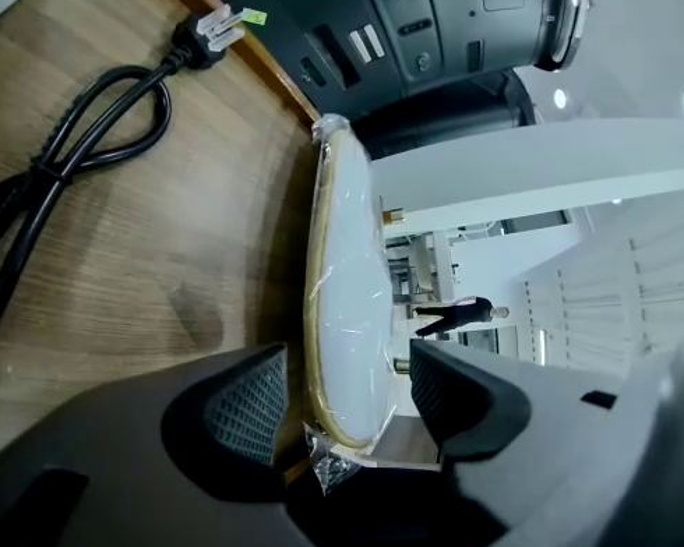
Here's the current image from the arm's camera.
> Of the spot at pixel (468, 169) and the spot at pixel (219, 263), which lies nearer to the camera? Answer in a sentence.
The spot at pixel (219, 263) sits closer.
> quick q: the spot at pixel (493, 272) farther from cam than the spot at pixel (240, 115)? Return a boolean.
true
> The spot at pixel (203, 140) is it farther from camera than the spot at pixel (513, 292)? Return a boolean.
false
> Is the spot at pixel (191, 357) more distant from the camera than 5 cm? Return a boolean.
true
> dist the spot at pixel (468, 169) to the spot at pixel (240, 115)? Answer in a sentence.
It's about 65.4 cm.
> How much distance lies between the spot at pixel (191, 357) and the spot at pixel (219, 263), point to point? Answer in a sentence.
That's roughly 5.0 cm.
